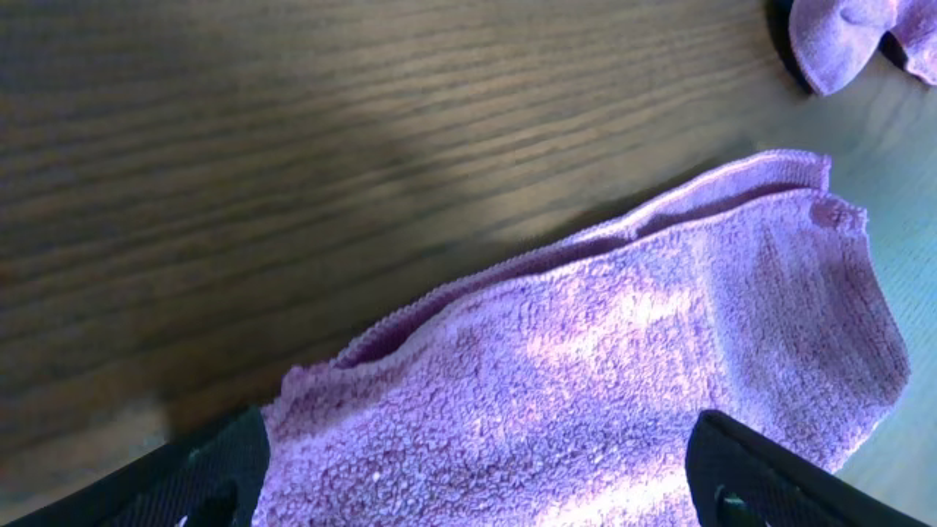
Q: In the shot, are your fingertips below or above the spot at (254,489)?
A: In the shot, the fingertips are above the spot at (254,489).
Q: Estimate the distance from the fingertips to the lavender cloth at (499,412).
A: It's 0.062 m.
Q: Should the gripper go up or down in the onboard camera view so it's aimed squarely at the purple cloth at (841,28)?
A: Head up to aim at the purple cloth at (841,28).
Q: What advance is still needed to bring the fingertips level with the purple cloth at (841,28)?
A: 0.215 m or so.
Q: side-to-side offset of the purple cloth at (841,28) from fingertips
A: 0.200 m right, roughly.
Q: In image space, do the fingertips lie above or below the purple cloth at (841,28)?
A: The fingertips appear below the purple cloth at (841,28) in the picture.
